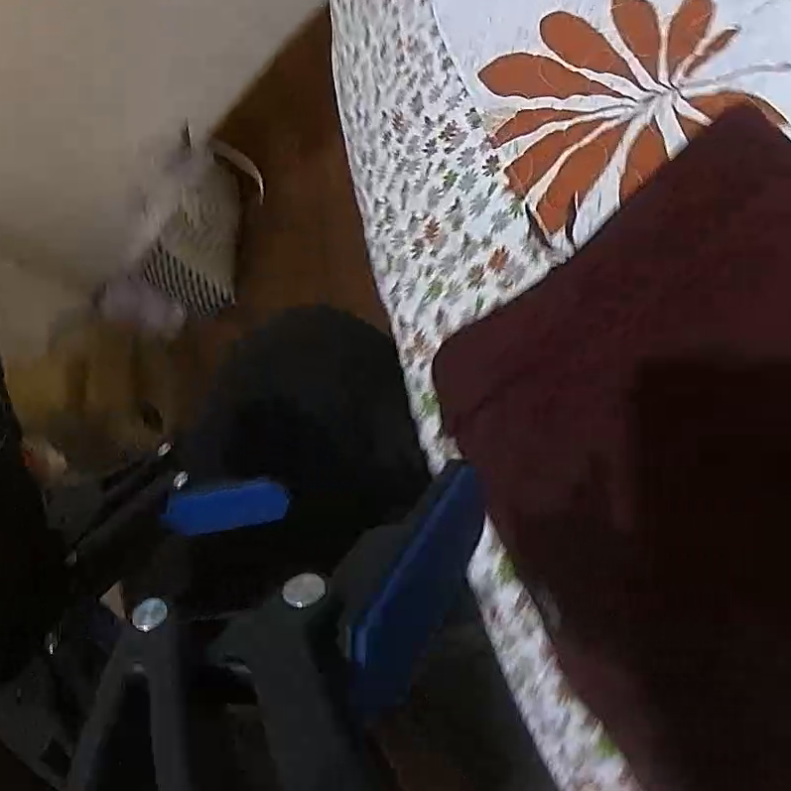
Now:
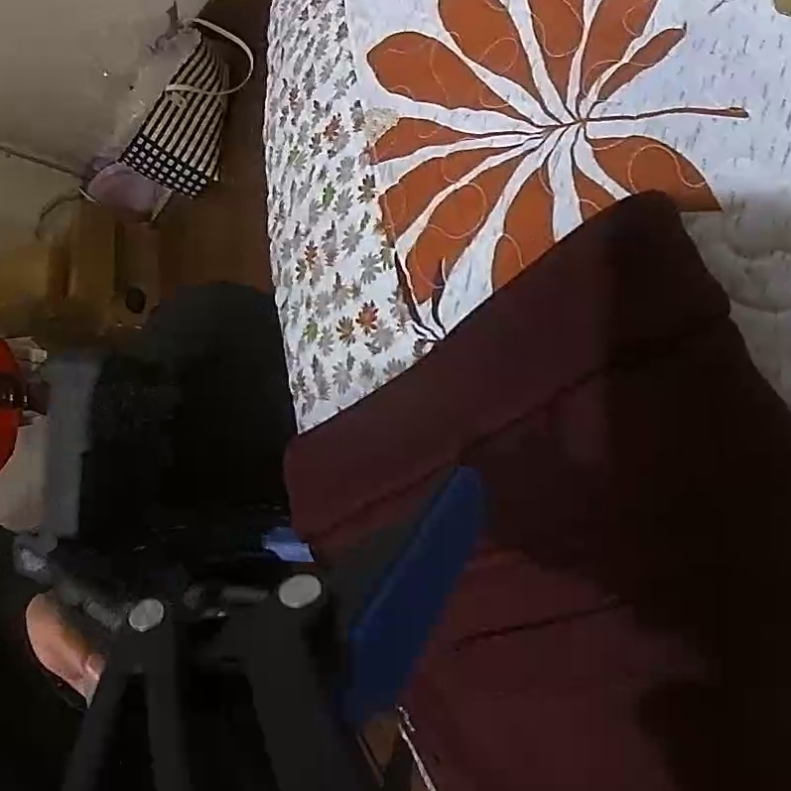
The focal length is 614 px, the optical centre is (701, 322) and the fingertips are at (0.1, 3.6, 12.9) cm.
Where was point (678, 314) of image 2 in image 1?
[777, 178]
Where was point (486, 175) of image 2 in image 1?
[604, 134]
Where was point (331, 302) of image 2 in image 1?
[460, 257]
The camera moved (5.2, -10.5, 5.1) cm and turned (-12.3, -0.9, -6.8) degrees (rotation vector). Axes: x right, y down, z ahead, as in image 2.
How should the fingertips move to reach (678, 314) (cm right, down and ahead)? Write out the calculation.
Match in image 1: (777, 178)
Lens distortion: small
Without the rotation = (777, 178) rotated by (12.3, 0.9, 6.8) degrees = (819, 41)
Parallax in y = 41 - 314 = -273 px
Pixels from centre = 41 - 322 = -281 px
Depth = (focal length × move down - pixels from centre × move ahead) / parallax = (614 × (-10.5) - (-281) × 5.1) / (-273) = (-6447 - (-1433.1)) / (-273) = -5013.9 / (-273) = 18.4 cm
Right of the camera = (x - centre x) × depth / focal length = (678 - 701) × 18.4 / 614 = -0.7 cm
Down from the camera = (y - centre y) × depth / focal length = (314 - 322) × 18.4 / 614 = -0.2 cm
Offset = (right, down, depth) - fingertips = (-0.7, -0.2, 18.4) - (0.1, 3.6, 12.9) = (-0.8, -3.8, 5.5) cm
Is that point where the fingertips would close? no
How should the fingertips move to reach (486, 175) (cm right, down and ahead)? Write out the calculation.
Match in image 1: (604, 134)
Lens distortion: significant, but it mostly cancels in the depth
Without the rotation = (604, 134) rotated by (12.3, 0.9, 6.8) degrees = (638, -33)
Parallax in y = -33 - 175 = -208 px
Pixels from centre = -33 - 322 = -355 px
Depth = (focal length × move down - pixels from centre × move ahead) / parallax = (614 × (-10.5) - (-355) × 5.1) / (-208) = (-6447 - (-1810.5)) / (-208) = -4636.5 / (-208) = 22.3 cm
Right of the camera ≈ -8.3 cm
Down from the camera ≈ -5.7 cm
Offset = (right, down, depth) - fingertips = (-8.3, -5.7, 22.3) - (0.1, 3.6, 12.9) = (-8.4, -9.3, 9.4) cm
Is that point where the fingertips would close? no
